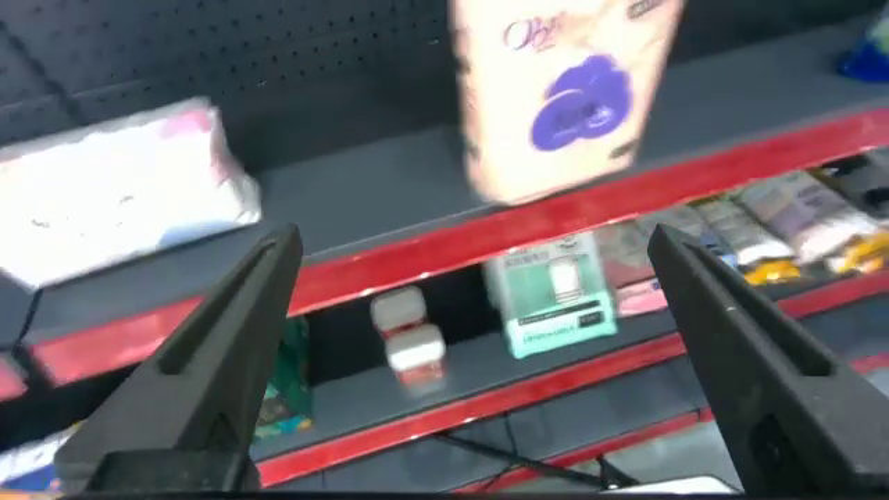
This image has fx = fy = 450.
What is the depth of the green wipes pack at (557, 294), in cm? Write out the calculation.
True span ≈ 17.8 cm
Edges: (500, 310), (605, 281)
Span in pixels = √((605 - 500)² + (310 - 281)²) = 109 px
Depth = focal length × true span / span in pixels = 450 × 17.8 / 109 = 73.5 cm
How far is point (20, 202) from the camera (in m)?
0.327
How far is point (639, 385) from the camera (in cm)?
102.3
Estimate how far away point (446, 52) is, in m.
0.549
